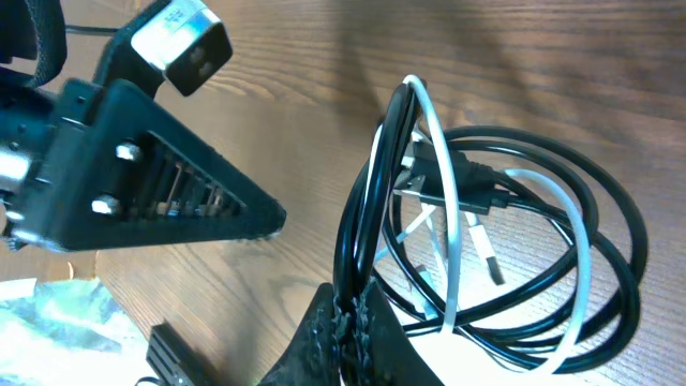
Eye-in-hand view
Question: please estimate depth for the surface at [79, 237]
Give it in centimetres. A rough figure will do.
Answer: 12

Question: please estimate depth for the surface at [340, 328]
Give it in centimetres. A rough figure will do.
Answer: 7

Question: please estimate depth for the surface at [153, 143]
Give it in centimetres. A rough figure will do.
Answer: 13

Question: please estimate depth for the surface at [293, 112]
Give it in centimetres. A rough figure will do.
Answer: 40

